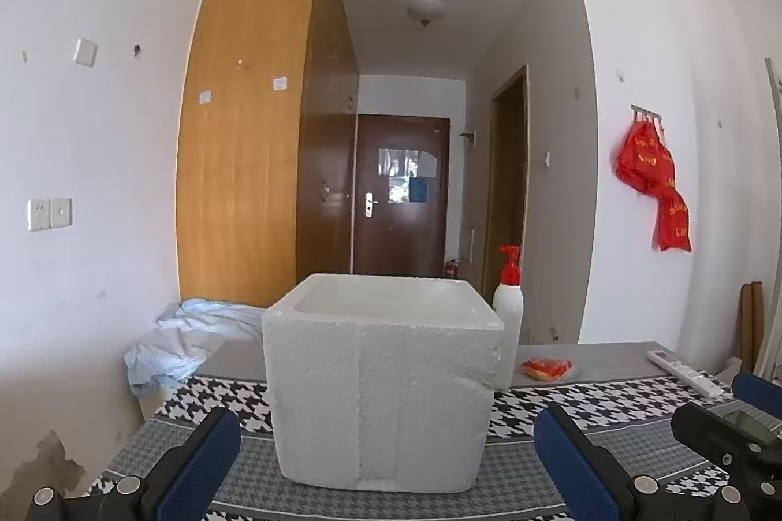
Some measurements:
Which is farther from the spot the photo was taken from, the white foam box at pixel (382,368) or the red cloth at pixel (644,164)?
the red cloth
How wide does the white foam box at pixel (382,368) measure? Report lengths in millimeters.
around 173 mm
